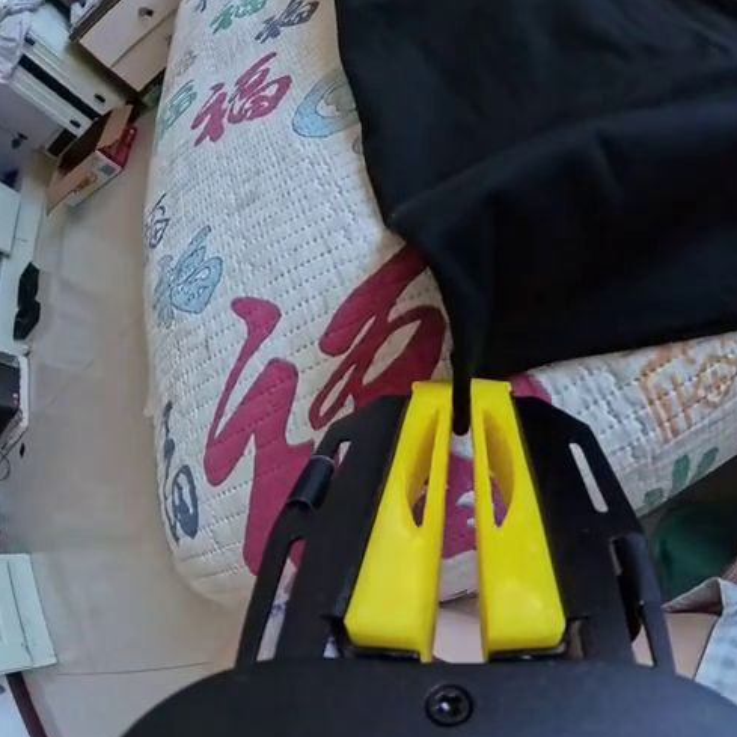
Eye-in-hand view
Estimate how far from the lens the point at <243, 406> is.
22.5 cm
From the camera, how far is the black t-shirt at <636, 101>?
17.9 cm
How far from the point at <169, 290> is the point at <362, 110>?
18.4 cm
